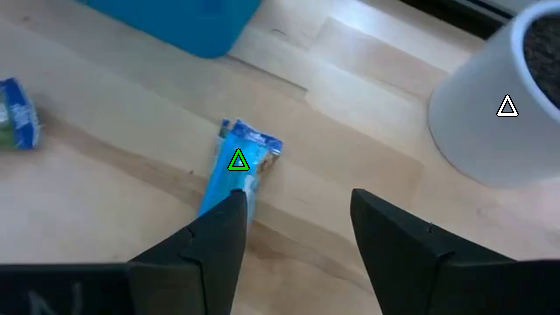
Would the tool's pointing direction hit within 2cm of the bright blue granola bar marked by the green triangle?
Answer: No.
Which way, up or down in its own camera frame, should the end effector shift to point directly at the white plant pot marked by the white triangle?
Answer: Up.
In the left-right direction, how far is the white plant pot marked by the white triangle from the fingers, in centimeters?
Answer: Right by 11.2cm.
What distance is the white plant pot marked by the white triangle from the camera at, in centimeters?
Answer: 15.1cm.
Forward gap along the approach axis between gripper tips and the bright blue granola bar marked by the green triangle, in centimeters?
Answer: 5.9cm.
